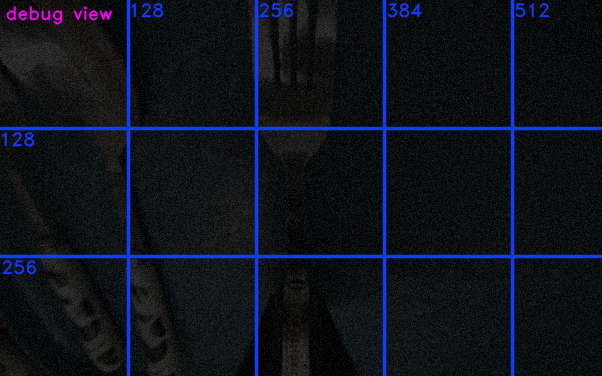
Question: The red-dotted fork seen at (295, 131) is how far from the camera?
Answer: approx. 69 mm

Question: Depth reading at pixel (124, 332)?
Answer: approx. 125 mm

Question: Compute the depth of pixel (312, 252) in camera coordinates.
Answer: approx. 89 mm

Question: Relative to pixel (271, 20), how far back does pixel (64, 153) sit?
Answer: approx. 24 mm

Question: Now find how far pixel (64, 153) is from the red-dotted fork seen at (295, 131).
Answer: approx. 96 mm

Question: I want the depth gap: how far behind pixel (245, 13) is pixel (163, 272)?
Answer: approx. 40 mm

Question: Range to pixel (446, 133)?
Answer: approx. 68 mm

